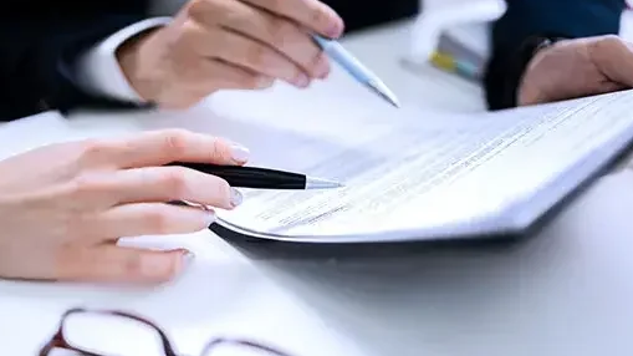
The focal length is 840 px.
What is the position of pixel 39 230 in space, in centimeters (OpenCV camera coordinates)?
(-15, 3, 46)

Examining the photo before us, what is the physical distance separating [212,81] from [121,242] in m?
0.21

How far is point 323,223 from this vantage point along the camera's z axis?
0.45 m

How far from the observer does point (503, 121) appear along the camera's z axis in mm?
554

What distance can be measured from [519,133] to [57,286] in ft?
0.91

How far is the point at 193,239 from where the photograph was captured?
507mm

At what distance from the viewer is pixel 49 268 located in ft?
1.51

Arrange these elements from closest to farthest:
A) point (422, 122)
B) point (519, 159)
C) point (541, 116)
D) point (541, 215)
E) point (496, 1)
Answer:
point (541, 215)
point (519, 159)
point (541, 116)
point (422, 122)
point (496, 1)

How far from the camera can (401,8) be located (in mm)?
1093

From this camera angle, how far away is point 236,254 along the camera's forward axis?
0.50 meters

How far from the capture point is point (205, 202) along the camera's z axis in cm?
47

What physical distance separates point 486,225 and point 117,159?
225mm

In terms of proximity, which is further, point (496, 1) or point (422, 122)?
point (496, 1)

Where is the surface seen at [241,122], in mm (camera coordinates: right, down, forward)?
(-59, -44, 666)

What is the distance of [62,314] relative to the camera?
441 millimetres

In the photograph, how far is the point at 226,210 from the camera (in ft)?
1.63

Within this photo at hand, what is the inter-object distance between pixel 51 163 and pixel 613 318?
0.32m

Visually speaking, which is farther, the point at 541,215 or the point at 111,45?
the point at 111,45

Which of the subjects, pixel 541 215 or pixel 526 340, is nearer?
pixel 541 215

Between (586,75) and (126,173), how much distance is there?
14.2 inches

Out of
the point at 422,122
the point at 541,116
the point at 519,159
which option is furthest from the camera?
the point at 422,122

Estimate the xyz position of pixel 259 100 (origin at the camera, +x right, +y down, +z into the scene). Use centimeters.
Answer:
(-5, -7, 71)

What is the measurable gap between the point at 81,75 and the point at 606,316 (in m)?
0.46
